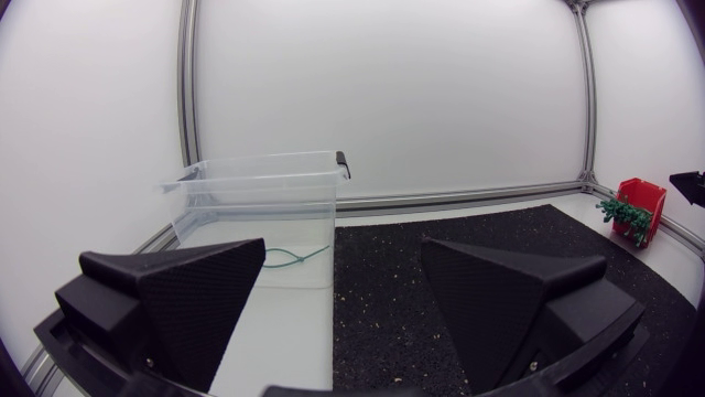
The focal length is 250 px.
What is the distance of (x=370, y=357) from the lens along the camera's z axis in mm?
205

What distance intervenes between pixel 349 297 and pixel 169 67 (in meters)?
0.632

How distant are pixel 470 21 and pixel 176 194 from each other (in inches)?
30.71

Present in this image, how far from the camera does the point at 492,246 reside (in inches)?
15.19

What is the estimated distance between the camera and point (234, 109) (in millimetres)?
576

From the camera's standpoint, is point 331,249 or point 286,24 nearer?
point 331,249

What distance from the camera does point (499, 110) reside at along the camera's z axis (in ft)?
1.930

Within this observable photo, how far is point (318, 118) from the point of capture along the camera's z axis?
1.931ft

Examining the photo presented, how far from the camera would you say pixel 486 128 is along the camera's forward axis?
601 mm

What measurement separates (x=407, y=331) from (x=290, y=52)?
1.979 ft

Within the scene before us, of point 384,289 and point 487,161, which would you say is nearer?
point 384,289

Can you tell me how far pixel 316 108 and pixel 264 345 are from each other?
50.4 centimetres

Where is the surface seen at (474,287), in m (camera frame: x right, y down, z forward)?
(0.044, 0.036, 0.070)

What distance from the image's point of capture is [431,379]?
167mm

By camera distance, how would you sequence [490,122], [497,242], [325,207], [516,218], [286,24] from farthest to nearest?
[490,122] > [286,24] > [516,218] > [497,242] > [325,207]

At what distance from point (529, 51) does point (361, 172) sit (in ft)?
2.171

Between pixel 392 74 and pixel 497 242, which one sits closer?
pixel 497 242

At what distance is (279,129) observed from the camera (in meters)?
0.593

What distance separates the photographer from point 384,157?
24.28 inches

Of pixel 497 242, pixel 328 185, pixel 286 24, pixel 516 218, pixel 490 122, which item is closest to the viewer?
pixel 328 185

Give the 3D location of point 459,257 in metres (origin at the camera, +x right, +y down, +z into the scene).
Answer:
(0.042, 0.028, 0.080)

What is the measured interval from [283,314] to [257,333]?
4.6cm

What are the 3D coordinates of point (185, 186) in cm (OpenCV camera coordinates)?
(-20.8, 0.9, 28.7)
